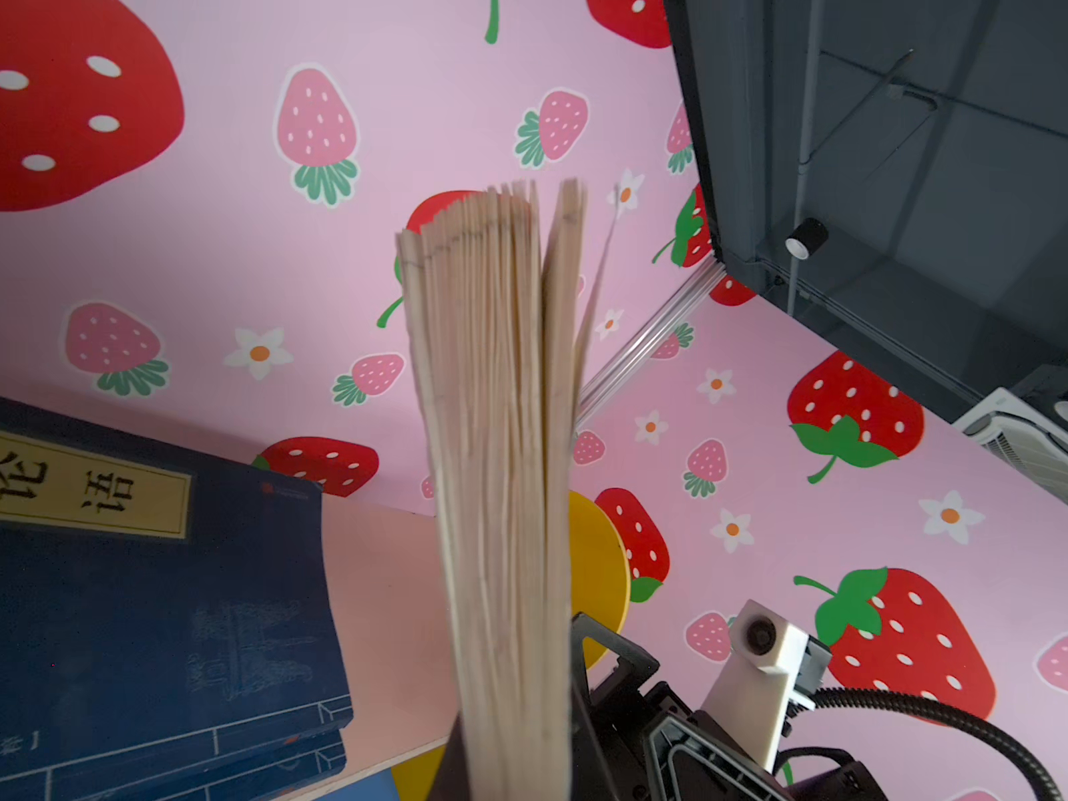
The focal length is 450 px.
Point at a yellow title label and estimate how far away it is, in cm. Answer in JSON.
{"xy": [80, 482], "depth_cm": 18.7}
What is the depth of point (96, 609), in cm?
17.6
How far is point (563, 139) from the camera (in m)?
0.505
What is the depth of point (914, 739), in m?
0.560
